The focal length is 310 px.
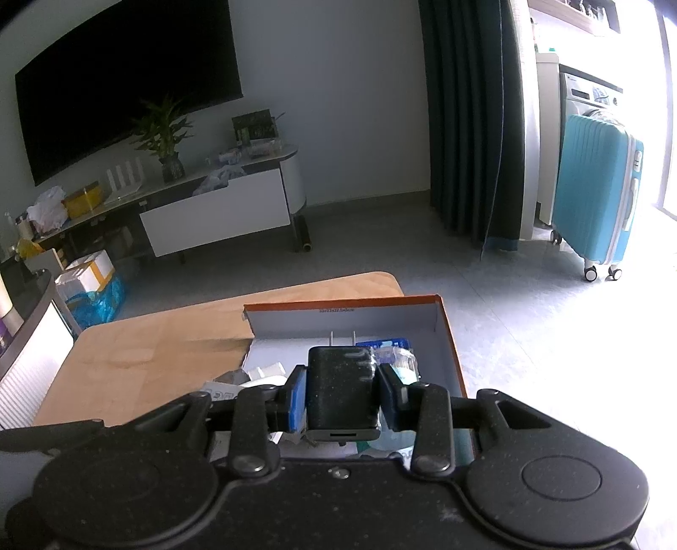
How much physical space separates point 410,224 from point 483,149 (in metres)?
0.541

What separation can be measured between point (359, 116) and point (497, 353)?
1.193 m

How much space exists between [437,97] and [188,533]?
149.6 centimetres

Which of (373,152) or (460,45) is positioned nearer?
(460,45)

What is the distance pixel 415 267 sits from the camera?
3.791 feet

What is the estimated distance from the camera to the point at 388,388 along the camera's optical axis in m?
0.106

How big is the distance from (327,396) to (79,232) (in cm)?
167.0

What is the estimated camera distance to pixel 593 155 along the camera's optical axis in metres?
0.776

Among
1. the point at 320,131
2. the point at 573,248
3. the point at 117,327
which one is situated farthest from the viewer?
the point at 320,131

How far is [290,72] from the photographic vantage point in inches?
45.36

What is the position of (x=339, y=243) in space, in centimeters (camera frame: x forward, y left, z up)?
(137.0, 1.4, 24.1)

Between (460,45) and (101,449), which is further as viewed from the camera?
(460,45)

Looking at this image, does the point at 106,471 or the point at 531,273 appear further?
the point at 531,273

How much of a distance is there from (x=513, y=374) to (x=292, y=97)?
1398mm

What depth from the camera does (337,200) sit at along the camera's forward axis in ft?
5.186

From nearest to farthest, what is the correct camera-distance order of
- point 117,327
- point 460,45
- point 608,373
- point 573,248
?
1. point 117,327
2. point 608,373
3. point 460,45
4. point 573,248

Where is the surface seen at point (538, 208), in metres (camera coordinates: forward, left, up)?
(1.362, -1.013, 0.465)

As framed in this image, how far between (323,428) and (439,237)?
1.318 m

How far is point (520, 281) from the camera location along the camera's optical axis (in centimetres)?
101.4

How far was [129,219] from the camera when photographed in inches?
50.50

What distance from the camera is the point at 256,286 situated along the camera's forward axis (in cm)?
118.6

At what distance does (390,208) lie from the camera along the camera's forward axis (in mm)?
1596

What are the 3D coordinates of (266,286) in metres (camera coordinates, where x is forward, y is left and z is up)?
(1.177, 0.286, 0.048)
